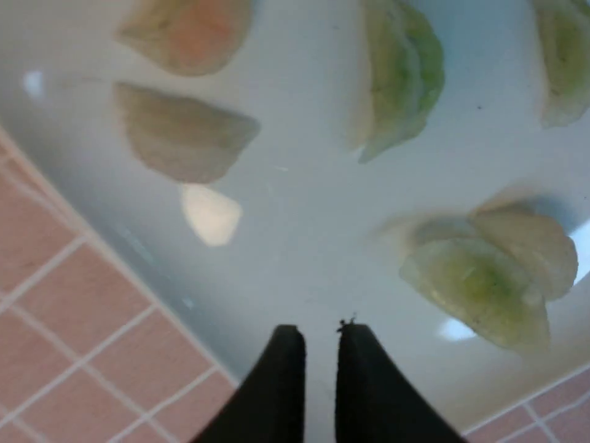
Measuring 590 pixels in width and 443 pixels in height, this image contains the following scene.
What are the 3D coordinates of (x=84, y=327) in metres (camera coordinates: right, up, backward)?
(-0.082, -0.041, -0.219)

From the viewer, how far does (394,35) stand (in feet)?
0.54

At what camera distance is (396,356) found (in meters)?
0.10

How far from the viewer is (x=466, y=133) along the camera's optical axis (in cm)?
19.2

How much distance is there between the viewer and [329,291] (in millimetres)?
214

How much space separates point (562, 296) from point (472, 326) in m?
0.04

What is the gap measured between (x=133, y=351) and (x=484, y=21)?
0.581 feet

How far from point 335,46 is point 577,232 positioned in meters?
0.12

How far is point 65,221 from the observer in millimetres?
201

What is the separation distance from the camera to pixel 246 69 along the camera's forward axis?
7.04 inches

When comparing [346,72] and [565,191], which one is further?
[565,191]

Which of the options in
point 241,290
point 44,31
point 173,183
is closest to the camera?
point 44,31

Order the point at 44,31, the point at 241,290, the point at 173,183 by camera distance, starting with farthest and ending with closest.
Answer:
the point at 241,290 > the point at 173,183 > the point at 44,31

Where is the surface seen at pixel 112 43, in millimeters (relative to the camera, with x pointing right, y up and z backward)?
(-55, 53, -170)

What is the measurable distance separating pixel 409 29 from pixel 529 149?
6.6 cm

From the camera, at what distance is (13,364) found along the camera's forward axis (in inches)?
8.86

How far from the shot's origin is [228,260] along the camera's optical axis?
206 mm

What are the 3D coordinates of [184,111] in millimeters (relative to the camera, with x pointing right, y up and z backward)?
(-36, 36, -181)

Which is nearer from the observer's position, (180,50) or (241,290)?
(180,50)

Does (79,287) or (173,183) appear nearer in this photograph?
(173,183)

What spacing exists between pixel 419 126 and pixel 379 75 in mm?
27

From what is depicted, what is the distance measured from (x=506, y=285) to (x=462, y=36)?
0.305ft

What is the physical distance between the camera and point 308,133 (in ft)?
0.62
